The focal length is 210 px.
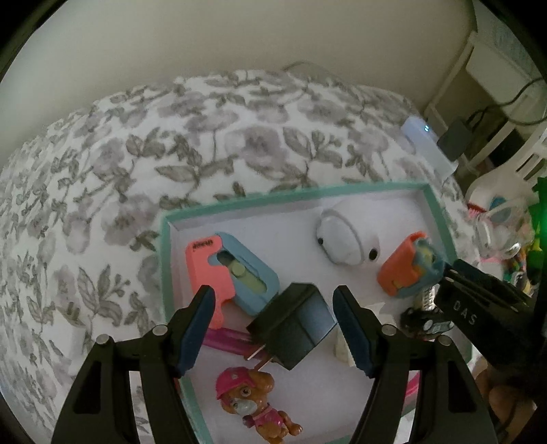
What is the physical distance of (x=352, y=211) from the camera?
0.516ft

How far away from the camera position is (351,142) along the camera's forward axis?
24.6 cm

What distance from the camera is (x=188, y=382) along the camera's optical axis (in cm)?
12.7

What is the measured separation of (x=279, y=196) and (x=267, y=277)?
0.069 m

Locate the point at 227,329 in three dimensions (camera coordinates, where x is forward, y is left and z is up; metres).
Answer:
(0.153, 0.036, -0.076)

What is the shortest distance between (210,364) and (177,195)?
0.165 meters

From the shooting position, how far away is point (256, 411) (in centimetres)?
10.9

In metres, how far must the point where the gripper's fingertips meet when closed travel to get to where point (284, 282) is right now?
0.048

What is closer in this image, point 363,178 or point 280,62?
point 363,178

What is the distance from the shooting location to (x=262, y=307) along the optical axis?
15.0 cm

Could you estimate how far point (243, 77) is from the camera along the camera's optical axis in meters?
0.288

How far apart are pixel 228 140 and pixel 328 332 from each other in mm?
223

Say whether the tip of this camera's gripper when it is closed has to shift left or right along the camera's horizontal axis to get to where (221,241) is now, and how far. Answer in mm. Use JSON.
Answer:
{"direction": "left", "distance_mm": 41}

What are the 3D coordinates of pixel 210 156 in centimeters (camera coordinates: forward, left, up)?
(21.7, 7.0, 8.7)

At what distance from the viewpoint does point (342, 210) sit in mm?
161

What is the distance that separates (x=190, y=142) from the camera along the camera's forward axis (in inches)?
8.81

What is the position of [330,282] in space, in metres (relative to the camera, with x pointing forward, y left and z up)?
(0.180, -0.051, -0.043)

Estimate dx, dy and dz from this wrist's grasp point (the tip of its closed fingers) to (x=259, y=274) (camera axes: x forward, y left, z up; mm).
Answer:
(30, 10, 4)

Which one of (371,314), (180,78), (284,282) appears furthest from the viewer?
(180,78)

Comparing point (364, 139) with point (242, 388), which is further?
point (364, 139)

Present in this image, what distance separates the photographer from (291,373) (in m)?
0.151

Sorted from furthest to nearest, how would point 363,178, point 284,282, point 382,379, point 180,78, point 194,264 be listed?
1. point 180,78
2. point 363,178
3. point 284,282
4. point 194,264
5. point 382,379

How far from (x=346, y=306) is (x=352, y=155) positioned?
210 mm

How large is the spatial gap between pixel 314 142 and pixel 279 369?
24.8 cm

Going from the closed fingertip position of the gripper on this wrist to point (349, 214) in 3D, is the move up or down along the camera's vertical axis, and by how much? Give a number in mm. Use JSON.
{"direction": "up", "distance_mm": 51}

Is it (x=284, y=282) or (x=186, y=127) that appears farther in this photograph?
(x=186, y=127)

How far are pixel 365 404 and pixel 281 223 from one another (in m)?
0.202
